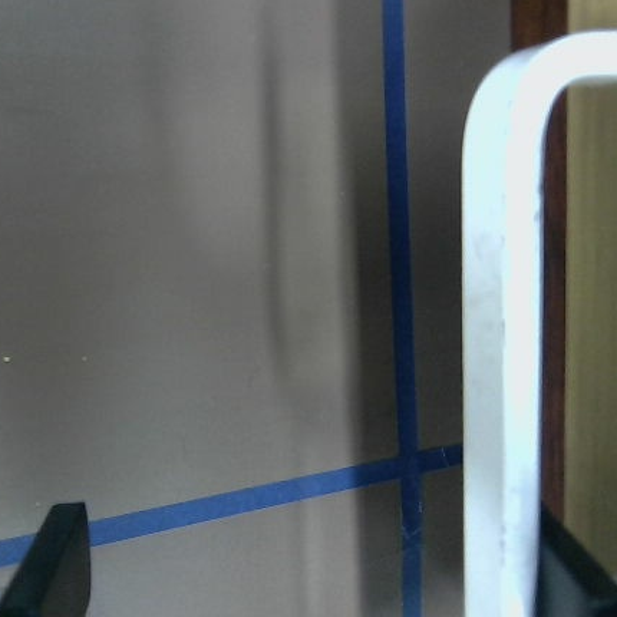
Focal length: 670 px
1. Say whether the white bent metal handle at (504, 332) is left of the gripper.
No
